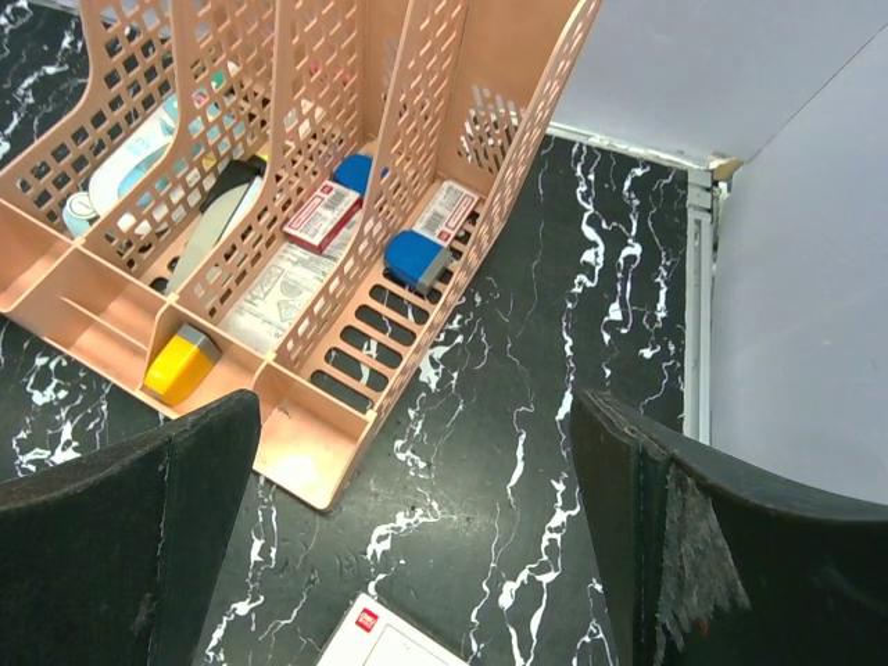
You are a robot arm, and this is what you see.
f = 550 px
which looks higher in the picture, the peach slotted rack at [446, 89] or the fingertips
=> The peach slotted rack at [446, 89]
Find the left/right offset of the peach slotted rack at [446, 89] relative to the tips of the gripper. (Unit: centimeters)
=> Right 1.4 centimeters
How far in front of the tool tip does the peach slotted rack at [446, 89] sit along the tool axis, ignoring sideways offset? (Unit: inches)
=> 12.8 inches
